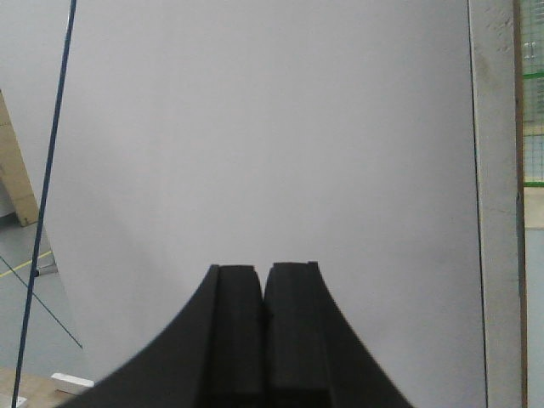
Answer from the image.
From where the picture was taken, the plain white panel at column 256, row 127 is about 46cm away.
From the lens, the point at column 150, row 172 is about 53cm away.
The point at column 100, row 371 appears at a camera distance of 70cm.
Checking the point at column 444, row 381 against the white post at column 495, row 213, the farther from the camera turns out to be the point at column 444, row 381.
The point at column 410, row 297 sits 46cm from the camera.
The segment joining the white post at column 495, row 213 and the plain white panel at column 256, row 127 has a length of 25cm.
